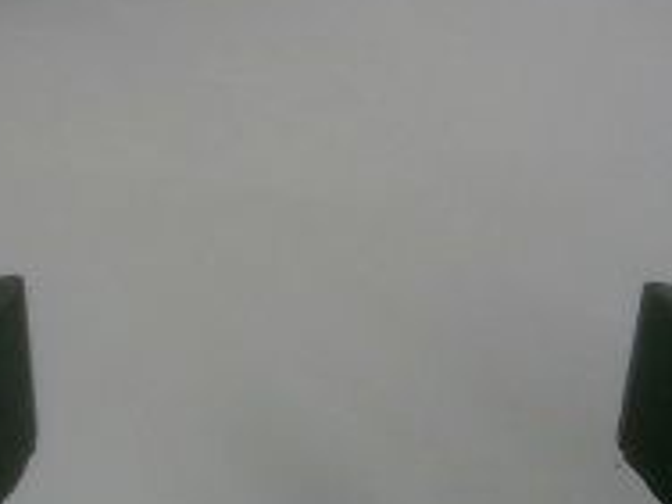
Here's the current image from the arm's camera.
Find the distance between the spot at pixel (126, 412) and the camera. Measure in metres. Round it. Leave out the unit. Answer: 0.21
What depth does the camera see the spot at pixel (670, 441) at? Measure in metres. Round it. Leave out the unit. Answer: 0.09
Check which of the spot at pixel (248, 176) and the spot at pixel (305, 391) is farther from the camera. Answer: spot at pixel (248, 176)
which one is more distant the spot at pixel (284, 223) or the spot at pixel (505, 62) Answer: spot at pixel (505, 62)
